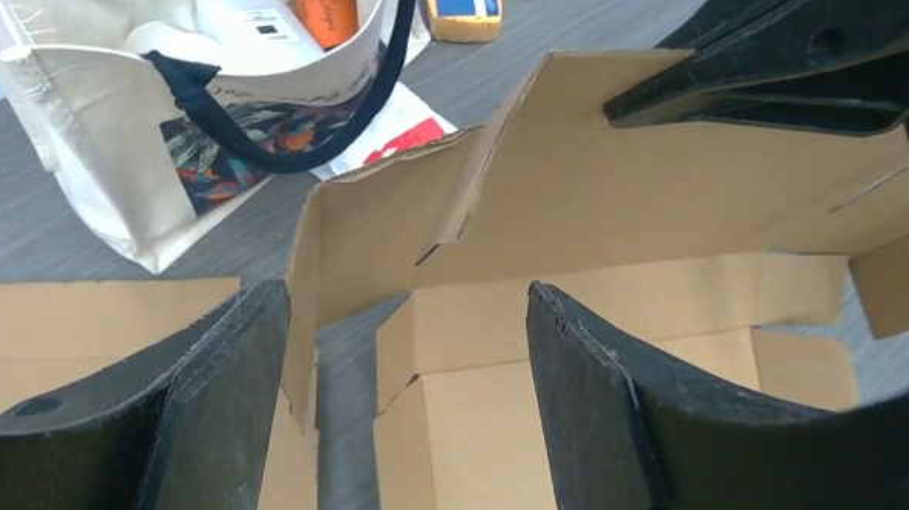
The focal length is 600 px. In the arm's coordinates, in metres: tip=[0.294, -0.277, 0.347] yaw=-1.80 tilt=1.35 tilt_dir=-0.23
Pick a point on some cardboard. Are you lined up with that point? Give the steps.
Cardboard: pixel (5, 342)
Going straight down, the gripper lands at: (400, 451)
Offset right in the picture ≈ -0.305 m
Offset up in the picture ≈ 0.077 m
Picture right, in the arm's axes = (cos(yaw), sin(yaw)) = (cos(-1.80), sin(-1.80)) = (-0.227, -0.974)
Picture up, in the arm's axes = (-sin(yaw), cos(yaw)) = (0.974, -0.227)
Move = offset right × picture right + offset up × picture up = -0.305 × (-0.227, -0.974) + 0.077 × (0.974, -0.227) = (0.144, 0.280) m
Goal = tip + move = (0.294, -0.277) + (0.144, 0.280) = (0.438, 0.003) m
Distance to move = √(0.144² + 0.280²) = 0.315 m
Lined up (within 0.02 m)? 0.315 ≥ 0.02, so no
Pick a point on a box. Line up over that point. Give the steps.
Box: pixel (699, 235)
Going straight down, the gripper lands at: (400, 451)
Offset right in the picture ≈ 0.181 m
Offset up in the picture ≈ 0.108 m
Picture right, in the arm's axes = (cos(yaw), sin(yaw)) = (cos(-1.80), sin(-1.80)) = (-0.227, -0.974)
Picture up, in the arm's axes = (-sin(yaw), cos(yaw)) = (0.974, -0.227)
Move = offset right × picture right + offset up × picture up = 0.181 × (-0.227, -0.974) + 0.108 × (0.974, -0.227) = (0.064, -0.201) m
Goal = tip + move = (0.294, -0.277) + (0.064, -0.201) = (0.358, -0.478) m
Distance to move = √(0.064² + (-0.201)²) = 0.211 m
Lined up already (within 0.02 m)? 0.211 ≥ 0.02, so no
